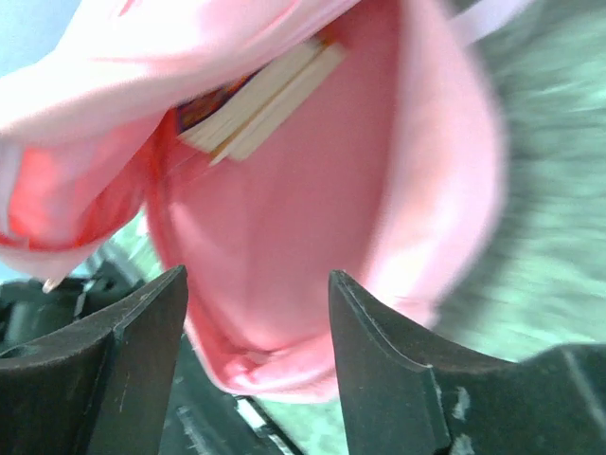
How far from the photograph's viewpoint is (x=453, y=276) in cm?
24.5

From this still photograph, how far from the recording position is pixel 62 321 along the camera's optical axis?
384 mm

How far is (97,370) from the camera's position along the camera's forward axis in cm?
7.2

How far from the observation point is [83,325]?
0.09 m

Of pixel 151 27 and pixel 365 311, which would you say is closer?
pixel 365 311

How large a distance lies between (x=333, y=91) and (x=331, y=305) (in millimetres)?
191

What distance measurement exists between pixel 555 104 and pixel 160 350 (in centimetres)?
27.8

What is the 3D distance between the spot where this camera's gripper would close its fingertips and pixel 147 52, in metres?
0.09

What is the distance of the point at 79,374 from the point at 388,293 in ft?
0.64

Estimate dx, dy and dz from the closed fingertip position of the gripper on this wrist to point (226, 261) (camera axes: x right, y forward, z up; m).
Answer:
(-0.041, 0.161, -0.007)

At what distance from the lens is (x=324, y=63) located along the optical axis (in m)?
0.28

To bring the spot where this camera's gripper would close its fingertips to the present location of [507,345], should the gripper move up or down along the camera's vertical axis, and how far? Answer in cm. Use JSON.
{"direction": "down", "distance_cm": 5.4}

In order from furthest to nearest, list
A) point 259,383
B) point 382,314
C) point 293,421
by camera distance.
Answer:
point 293,421
point 259,383
point 382,314

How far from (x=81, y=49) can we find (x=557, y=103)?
27.3 centimetres

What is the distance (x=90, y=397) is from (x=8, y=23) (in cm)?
64.6

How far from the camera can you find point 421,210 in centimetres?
23.8

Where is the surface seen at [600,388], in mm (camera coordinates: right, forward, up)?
(23, 33, -12)

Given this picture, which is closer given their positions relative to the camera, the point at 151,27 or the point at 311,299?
the point at 151,27

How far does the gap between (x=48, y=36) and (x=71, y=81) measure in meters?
0.54

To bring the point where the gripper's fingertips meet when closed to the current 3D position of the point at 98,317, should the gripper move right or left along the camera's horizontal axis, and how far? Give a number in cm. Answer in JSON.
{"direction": "left", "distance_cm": 3.2}

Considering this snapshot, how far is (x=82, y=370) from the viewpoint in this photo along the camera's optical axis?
67mm

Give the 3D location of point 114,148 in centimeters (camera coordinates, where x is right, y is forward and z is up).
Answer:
(-9.0, 18.8, 3.8)

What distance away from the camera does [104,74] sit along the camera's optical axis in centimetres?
14.8

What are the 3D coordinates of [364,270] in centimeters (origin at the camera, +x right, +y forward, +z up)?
(4.0, 27.9, -2.9)

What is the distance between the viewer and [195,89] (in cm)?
16.6

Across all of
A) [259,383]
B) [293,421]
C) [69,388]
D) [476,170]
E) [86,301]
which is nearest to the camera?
[69,388]

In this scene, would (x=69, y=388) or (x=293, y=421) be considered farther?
(x=293, y=421)
